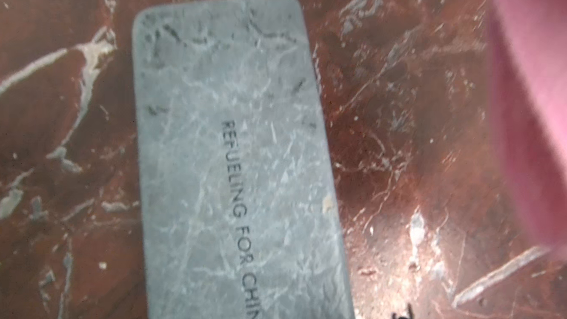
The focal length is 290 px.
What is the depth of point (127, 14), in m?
0.143
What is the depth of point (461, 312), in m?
0.126
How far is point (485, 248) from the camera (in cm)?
13.2
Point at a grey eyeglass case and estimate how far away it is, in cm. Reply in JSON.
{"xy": [239, 196], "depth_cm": 9.5}
